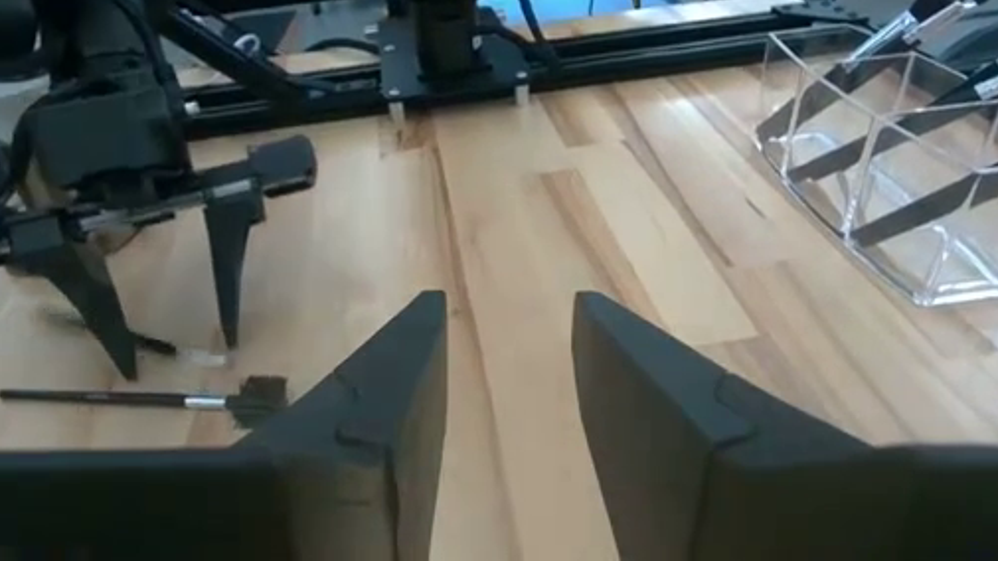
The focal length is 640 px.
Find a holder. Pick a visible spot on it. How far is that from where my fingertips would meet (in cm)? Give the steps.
Where the fingertips would meet: at (517, 318), depth ≈ 10.9 cm
Holder: at (955, 247), depth ≈ 34.2 cm
Ahead = object depth − fingertip depth = 34.2 − 10.9 = 23.3 cm
Right of the fingertips ≈ 25.9 cm
Down from the fingertips ≈ 0.2 cm
Distance = √(ahead² + right² + down²) = √(23.3² + 25.9² + 0.2²) = 34.8 cm
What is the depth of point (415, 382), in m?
0.071
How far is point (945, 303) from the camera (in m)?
0.314
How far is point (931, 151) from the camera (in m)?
0.335
